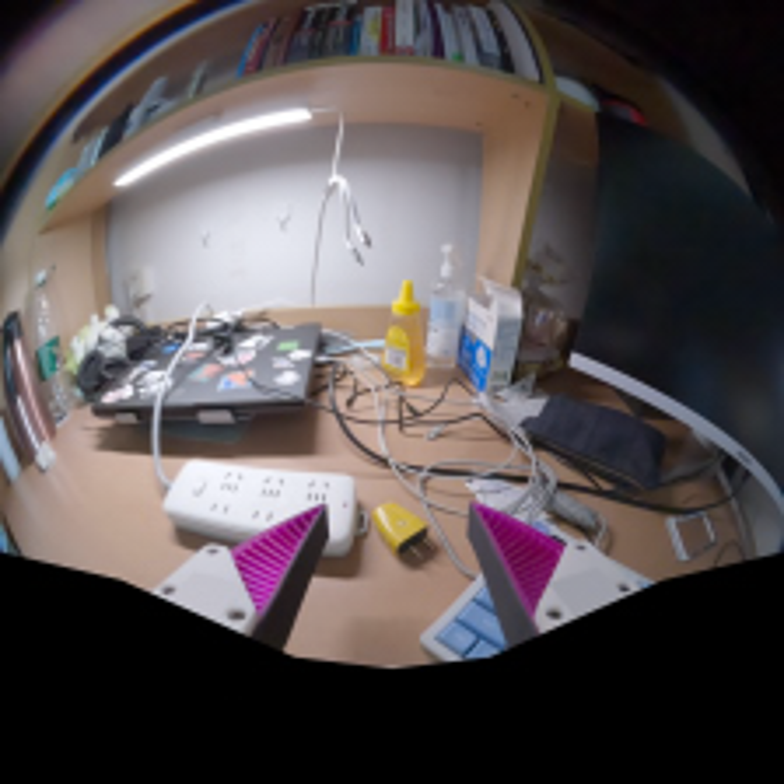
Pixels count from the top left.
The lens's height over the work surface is 0.23 metres.
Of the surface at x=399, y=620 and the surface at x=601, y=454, the surface at x=601, y=454 is higher.
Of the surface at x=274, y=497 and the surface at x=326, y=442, the surface at x=326, y=442 is lower.
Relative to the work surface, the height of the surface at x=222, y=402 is 0.06 metres.
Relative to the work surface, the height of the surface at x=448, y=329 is 0.07 metres.
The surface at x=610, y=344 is 0.14 metres above the work surface.
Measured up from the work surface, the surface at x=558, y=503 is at 0.02 metres.
